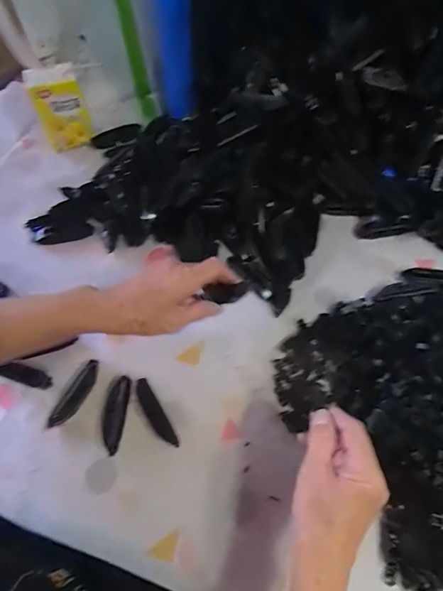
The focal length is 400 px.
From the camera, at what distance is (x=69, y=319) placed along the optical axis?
14.14 inches

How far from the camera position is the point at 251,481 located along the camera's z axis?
399mm

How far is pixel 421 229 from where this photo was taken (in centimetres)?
52.6

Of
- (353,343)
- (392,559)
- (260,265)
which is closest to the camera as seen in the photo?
(392,559)

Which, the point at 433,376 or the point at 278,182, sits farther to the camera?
the point at 278,182

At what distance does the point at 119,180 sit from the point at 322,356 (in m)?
0.35

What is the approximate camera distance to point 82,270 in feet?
1.73

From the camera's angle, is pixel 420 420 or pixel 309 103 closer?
pixel 420 420

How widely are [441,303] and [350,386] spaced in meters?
0.16

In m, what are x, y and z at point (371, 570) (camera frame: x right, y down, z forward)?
(0.140, 0.256, 0.368)

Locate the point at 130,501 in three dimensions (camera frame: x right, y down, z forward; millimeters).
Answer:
(-89, 203, 391)

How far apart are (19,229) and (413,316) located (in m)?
0.51

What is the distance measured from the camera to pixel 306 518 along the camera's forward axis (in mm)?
297

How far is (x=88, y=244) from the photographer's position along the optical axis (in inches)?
20.82

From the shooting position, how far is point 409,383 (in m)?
0.41

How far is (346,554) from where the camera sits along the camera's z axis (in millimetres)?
291

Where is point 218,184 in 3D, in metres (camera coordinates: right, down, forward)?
(-0.004, -0.139, 0.493)

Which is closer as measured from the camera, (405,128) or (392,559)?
(392,559)

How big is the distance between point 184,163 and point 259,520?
42.1cm

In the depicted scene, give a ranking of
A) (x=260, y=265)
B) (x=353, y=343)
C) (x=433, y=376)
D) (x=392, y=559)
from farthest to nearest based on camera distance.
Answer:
(x=260, y=265), (x=353, y=343), (x=433, y=376), (x=392, y=559)

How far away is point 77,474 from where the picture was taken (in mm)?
396

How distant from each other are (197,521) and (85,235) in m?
0.37

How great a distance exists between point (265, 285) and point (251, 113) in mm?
224
